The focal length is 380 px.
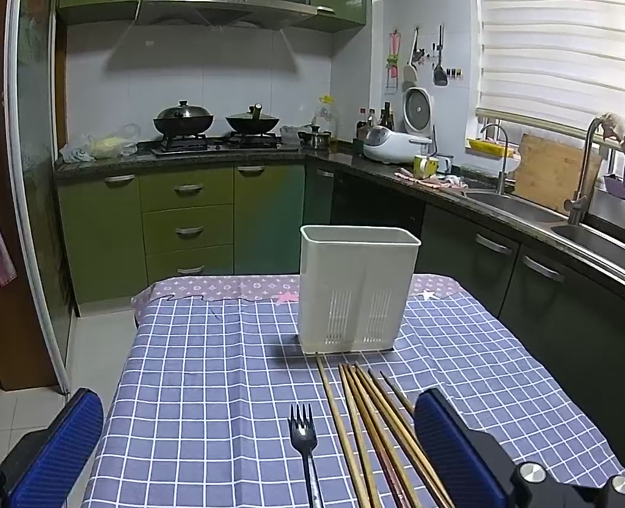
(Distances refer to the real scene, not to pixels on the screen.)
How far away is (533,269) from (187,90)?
2.03m

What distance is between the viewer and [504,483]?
0.07m

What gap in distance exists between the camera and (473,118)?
1672 millimetres

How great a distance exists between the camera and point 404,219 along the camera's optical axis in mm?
1380

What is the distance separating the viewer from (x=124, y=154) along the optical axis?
173.7cm

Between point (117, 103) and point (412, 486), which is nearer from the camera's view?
point (412, 486)

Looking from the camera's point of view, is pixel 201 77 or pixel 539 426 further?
pixel 201 77

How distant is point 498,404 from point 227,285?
47.8cm

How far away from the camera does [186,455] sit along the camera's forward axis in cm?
30.7

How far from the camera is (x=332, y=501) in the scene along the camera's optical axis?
279mm

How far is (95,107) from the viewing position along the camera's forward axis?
1.80 metres

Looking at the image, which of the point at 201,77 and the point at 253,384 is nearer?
the point at 253,384

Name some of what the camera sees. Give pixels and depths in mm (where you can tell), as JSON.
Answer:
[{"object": "blue checked cloth", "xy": [200, 438], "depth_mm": 330}, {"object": "black fork", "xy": [310, 475], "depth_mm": 305}, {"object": "white slotted utensil holder", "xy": [358, 285], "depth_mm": 454}, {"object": "sliding glass door", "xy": [41, 194]}]

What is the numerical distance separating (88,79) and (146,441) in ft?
7.09

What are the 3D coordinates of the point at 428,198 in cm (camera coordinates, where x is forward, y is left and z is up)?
(124.2, -40.0, 19.1)

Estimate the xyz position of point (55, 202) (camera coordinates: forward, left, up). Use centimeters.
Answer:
(148.7, 120.9, 28.0)

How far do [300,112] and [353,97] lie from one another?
38.8 centimetres

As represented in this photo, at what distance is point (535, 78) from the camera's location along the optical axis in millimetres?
1339
